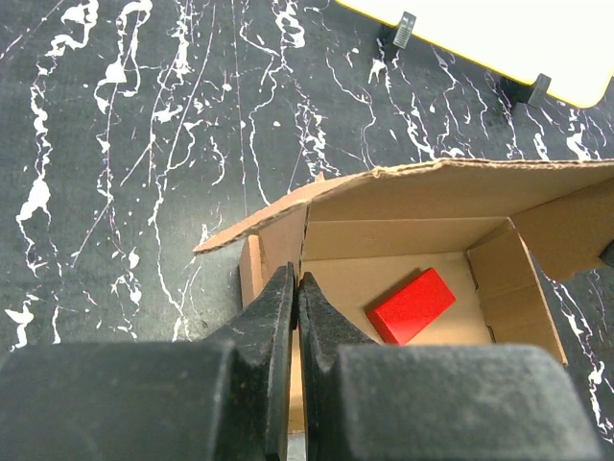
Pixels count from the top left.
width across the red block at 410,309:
29 mm.
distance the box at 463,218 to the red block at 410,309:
70 mm.
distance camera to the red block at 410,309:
252 mm.
